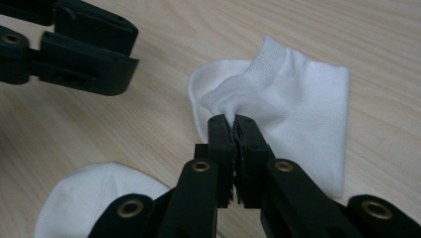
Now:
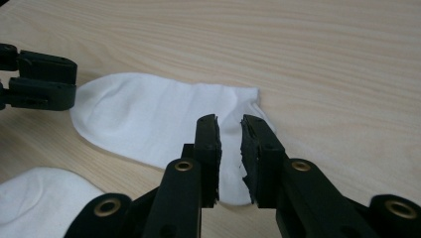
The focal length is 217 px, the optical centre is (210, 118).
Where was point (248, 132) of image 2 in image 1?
on the gripper
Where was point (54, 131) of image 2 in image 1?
[130, 113]
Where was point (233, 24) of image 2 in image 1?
[387, 14]
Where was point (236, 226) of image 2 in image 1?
out of view
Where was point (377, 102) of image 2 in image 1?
out of view
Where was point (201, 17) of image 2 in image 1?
out of view
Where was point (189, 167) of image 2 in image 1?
on the gripper
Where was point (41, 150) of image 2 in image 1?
[113, 137]
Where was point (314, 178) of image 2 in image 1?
on the gripper
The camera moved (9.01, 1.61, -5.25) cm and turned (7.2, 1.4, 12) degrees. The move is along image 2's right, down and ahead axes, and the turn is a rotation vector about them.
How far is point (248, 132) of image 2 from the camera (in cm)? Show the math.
Same point in image 1: it moves with the camera, so can't triangulate
Estimated depth ~ 8.7 cm
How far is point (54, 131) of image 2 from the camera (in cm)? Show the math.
Same point in image 1: (130, 113)
Lens distortion: small
Without the rotation = (130, 113) rotated by (-7.2, -1.4, -12) degrees = (127, 158)
Disparity in x = 127 - 54 = 73 px
Pixels from centre = 127 - 210 = -83 px
Depth = (focal length * move right - pixels from centre * move ahead) / disparity = (217 * 9.01 - (-83) * (-5.25)) / 73 = (1955.17 - 435.75) / 73 = 1519.42 / 73 = 20.8 cm
